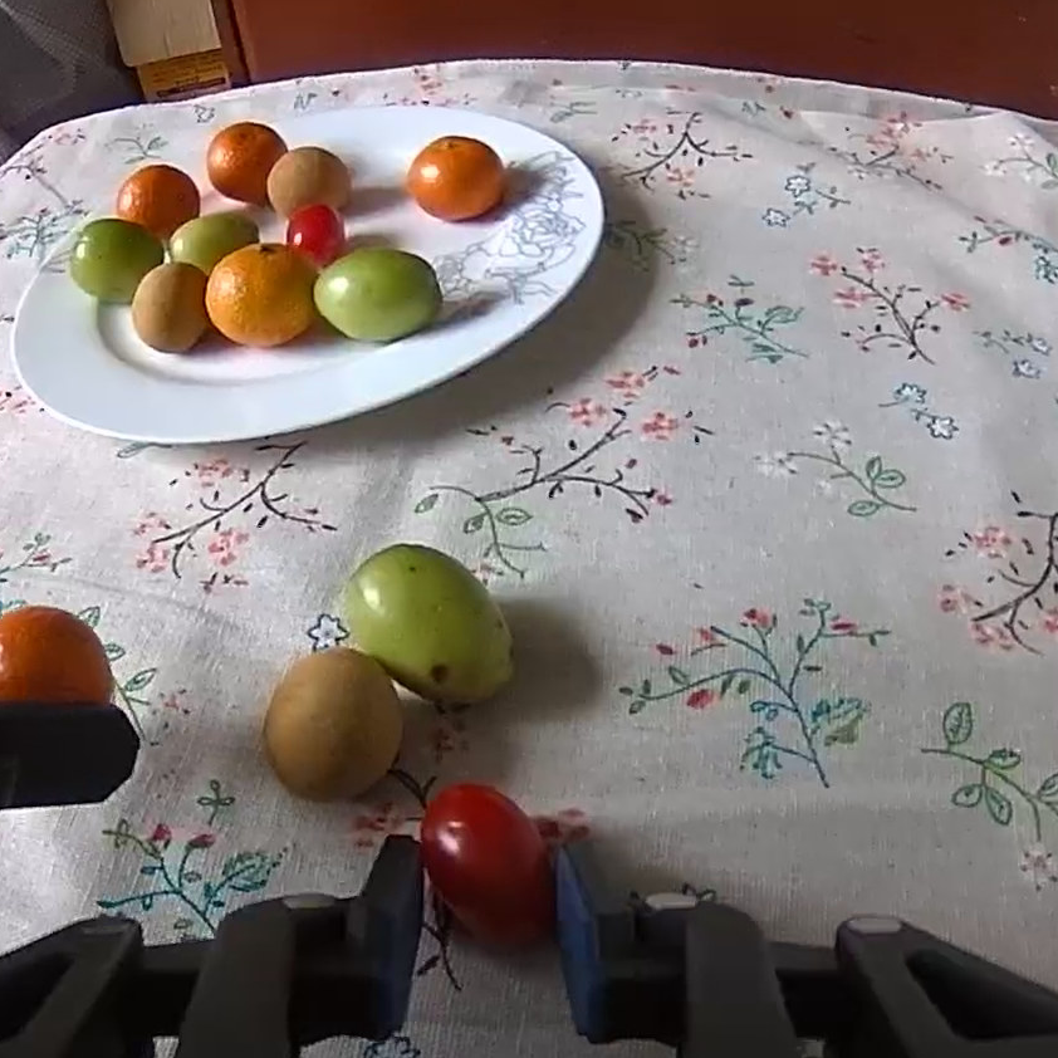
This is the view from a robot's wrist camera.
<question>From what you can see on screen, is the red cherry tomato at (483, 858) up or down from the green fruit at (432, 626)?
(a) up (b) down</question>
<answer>(b) down</answer>
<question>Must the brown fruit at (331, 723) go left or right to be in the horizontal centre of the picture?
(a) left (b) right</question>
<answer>(b) right</answer>
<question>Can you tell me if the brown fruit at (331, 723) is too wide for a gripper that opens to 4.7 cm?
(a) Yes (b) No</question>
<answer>(b) No</answer>
